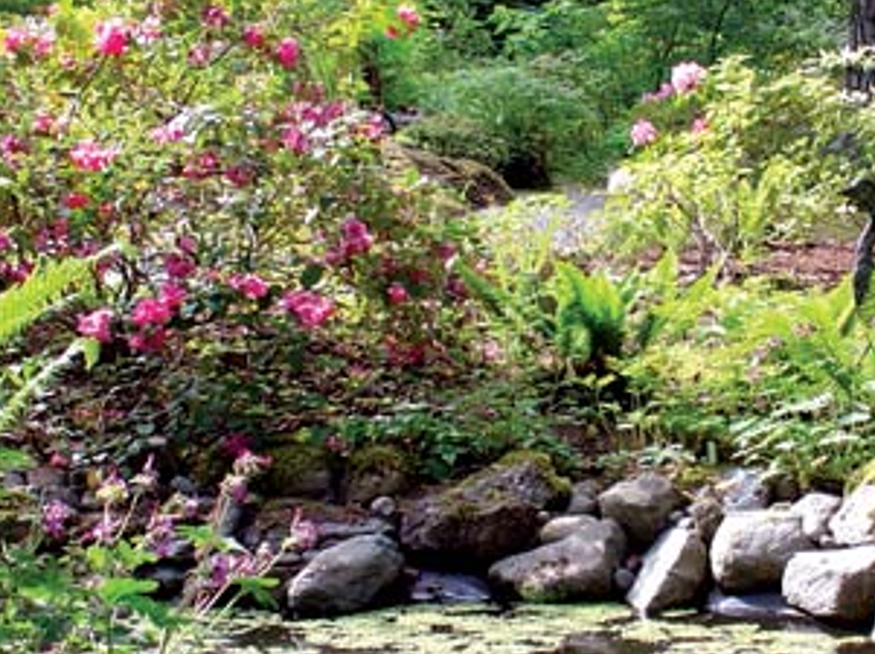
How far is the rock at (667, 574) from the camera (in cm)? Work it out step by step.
Opposite edges: (688, 519), (645, 618)
Actual size ≈ 34.9 cm
Apparent size = √((688 − 645)² + (618 − 519)²) = 108 px
Focal length ≈ 1640 px
Distance = focal length × actual size / apparent size = 1640 × 34.9 / 108 = 530.0 cm
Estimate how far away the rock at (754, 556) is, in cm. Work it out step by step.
Opposite edges: (709, 544), (810, 544)
Actual size ≈ 32.7 cm
Apparent size = 810 − 709 = 101 px
Distance = focal length × actual size / apparent size = 1640 × 32.7 / 101 = 531.0 cm
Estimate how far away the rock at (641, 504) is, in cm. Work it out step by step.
Opposite edges: (668, 476), (618, 528)
Actual size ≈ 24.8 cm
Apparent size = √((668 − 618)² + (528 − 476)²) = 72 px
Distance = focal length × actual size / apparent size = 1640 × 24.8 / 72 = 564.9 cm
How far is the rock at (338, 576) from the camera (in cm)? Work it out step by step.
Opposite edges: (285, 594), (405, 563)
Actual size ≈ 39.9 cm
Apparent size = √((405 − 285)² + (594 − 563)²) = 124 px
Distance = focal length × actual size / apparent size = 1640 × 39.9 / 124 = 527.7 cm
